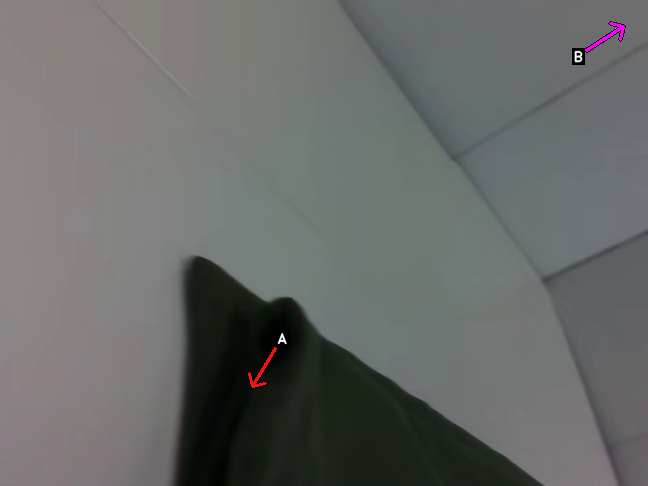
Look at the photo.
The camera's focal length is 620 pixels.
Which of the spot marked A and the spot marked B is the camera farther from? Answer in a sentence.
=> Out of the spot marked A and the spot marked B, the one further from the camera is the spot marked B.
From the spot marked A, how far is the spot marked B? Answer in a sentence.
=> Measured point to point, the spot marked A and the spot marked B are 88.4 centimeters apart.
